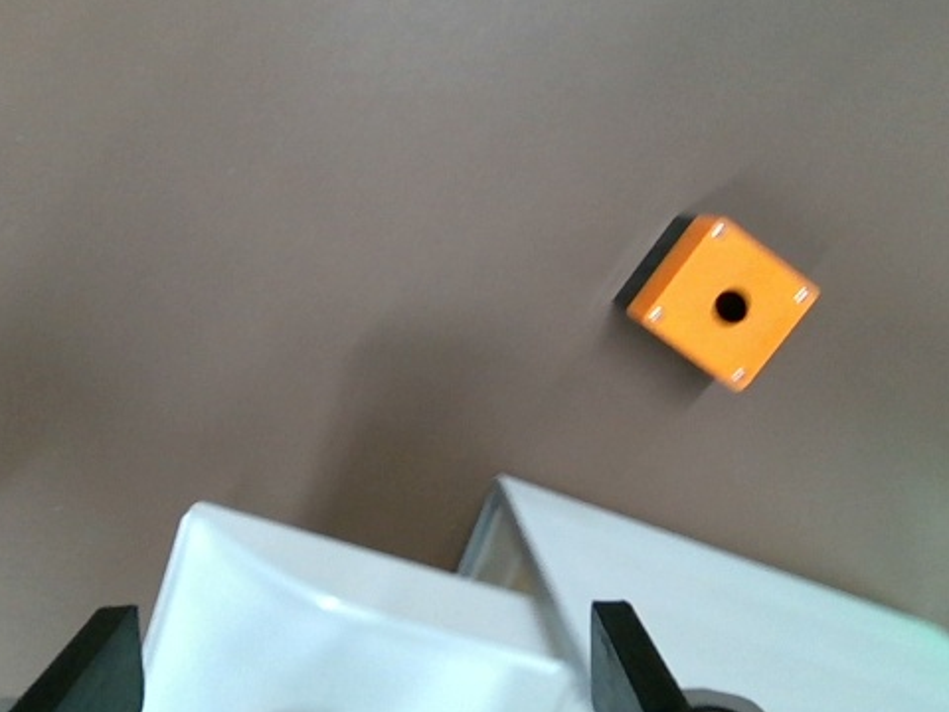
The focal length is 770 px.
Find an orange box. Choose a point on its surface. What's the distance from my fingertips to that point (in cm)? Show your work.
Where the fingertips would meet: pixel (365, 618), depth: about 16.4 cm
Orange box: pixel (708, 291), depth: about 44.0 cm
Ahead = object depth - fingertip depth = 44.0 - 16.4 = 27.6 cm
Right of the fingertips: about 18.0 cm
Down from the fingertips: about -8.7 cm
Straight-line distance = sqrt(ahead^2 + right^2 + down^2) = sqrt(27.6^2 + 18.0^2 + (-8.7)^2) = 34.1 cm
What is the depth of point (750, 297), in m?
0.442
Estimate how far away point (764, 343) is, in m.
0.448
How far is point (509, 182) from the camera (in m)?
0.485
